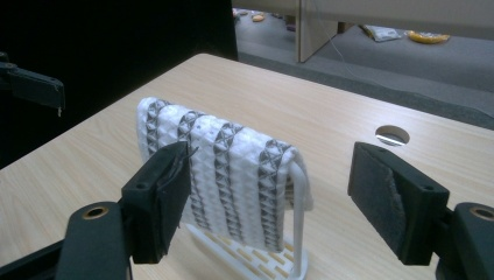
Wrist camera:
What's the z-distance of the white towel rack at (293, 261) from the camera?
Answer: 27.7 centimeters
